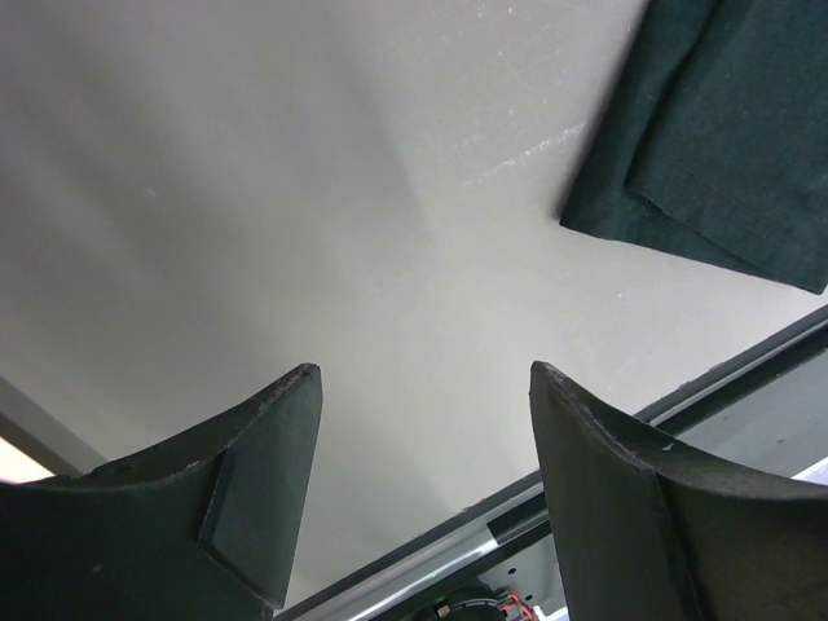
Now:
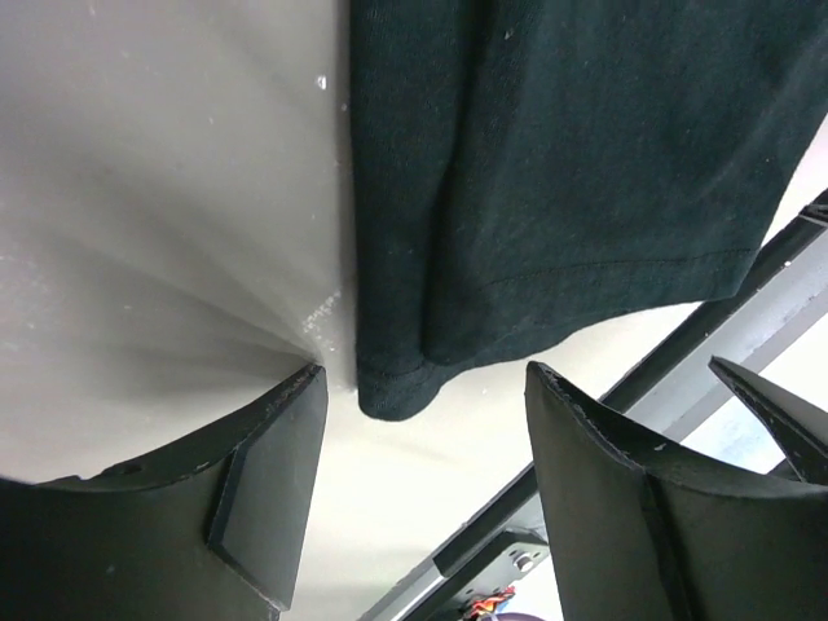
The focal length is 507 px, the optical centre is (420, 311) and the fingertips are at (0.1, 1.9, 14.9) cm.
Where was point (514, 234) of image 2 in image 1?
[699, 132]
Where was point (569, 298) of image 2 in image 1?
[712, 215]
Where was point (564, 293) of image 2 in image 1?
[710, 208]
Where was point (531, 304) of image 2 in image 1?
[689, 200]
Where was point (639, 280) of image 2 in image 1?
[757, 233]
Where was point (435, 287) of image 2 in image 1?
[653, 131]
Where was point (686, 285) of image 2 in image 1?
[787, 259]
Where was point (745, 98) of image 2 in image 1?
out of view
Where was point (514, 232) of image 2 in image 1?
[700, 129]
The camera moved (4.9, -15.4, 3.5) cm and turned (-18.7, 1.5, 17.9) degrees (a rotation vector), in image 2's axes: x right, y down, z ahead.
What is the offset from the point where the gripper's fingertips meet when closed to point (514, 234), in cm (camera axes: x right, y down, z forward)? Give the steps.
Same point in image 1: (699, 132)
Lens distortion: small
Without the rotation = (699, 132) rotated by (18.7, -1.5, -17.9) degrees = (632, -181)
Parallax in y = -181 − 234 = -415 px
Pixels from centre = -181 − 311 = -492 px
Depth = (focal length × move down − pixels from centre × move ahead) ÷ parallax = (507 × (-15.4) − (-492) × 3.5) ÷ (-415) = (-7807.8 − (-1722)) ÷ (-415) = -6085.8 ÷ (-415) = 14.7 cm
Right of the camera = (x − centre x) × depth ÷ focal length = (514 − 420) × 14.7 ÷ 507 = 2.7 cm
Down from the camera = (y − centre y) × depth ÷ focal length = (234 − 311) × 14.7 ÷ 507 = -2.2 cm
Offset = (right, down, depth) − fingertips = (2.7, -2.2, 14.7) − (0.1, 1.9, 14.9) = (2.6, -4.1, -0.2) cm
Between the fingers? no
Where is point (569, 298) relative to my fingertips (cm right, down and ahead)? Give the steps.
Same point in image 1: (712, 215)
Lens distortion: small
Without the rotation = (712, 215) rotated by (18.7, -1.5, -17.9) degrees = (662, -71)
Parallax in y = -71 − 298 = -369 px
Pixels from centre = -71 − 311 = -382 px
Depth = (focal length × move down − pixels from centre × move ahead) ÷ parallax = (507 × (-15.4) − (-382) × 3.5) ÷ (-369) = (-7807.8 − (-1337)) ÷ (-369) = -6470.8 ÷ (-369) = 17.5 cm
Right of the camera = (x − centre x) × depth ÷ focal length = (569 − 420) × 17.5 ÷ 507 = 5.1 cm
Down from the camera = (y − centre y) × depth ÷ focal length = (298 − 311) × 17.5 ÷ 507 = -0.4 cm
Offset = (right, down, depth) − fingertips = (5.1, -0.4, 17.5) − (0.1, 1.9, 14.9) = (5.0, -2.3, 2.6) cm
Between the fingers? no
